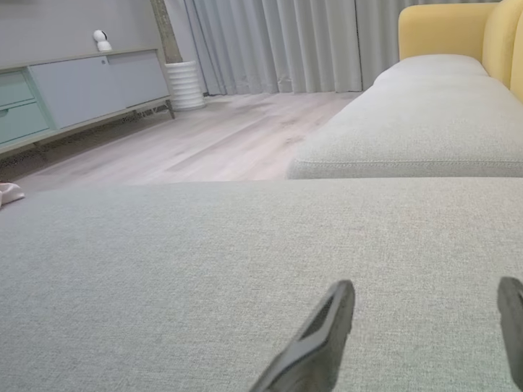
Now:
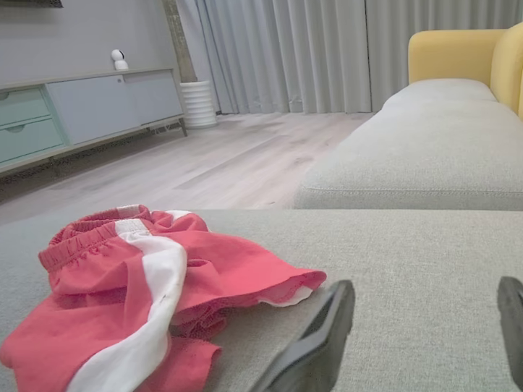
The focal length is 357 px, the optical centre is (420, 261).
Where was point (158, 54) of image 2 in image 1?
[142, 34]
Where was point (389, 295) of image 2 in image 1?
[383, 248]
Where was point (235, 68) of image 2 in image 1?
[221, 47]
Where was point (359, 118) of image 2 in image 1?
[350, 97]
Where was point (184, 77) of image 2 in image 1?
[168, 57]
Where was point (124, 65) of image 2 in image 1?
[107, 46]
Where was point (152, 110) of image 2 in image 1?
[138, 92]
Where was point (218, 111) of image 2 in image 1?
[205, 92]
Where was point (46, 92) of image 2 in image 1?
[29, 75]
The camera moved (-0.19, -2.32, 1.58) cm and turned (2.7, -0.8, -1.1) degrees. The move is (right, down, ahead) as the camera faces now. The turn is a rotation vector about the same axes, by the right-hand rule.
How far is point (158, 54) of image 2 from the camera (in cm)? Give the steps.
In image 1: (142, 34)
Lens distortion: too large to triangulate
Estimated depth ≈ 283.3 cm
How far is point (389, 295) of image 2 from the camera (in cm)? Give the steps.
In image 1: (383, 248)
Lens distortion: small
Without the rotation = (383, 248) rotated by (-2.7, 0.8, 1.1) degrees = (388, 264)
Disparity in y = 264 - 295 = -31 px
Pixels from centre = 264 - 261 = 3 px
Depth = (focal length · move down - pixels from centre · move ahead) / disparity = (357 · (-2.32) - 3 · 1.58) / (-31) = (-828.24 - 4.74) / (-31) = -832.98 / (-31) = 26.9 cm
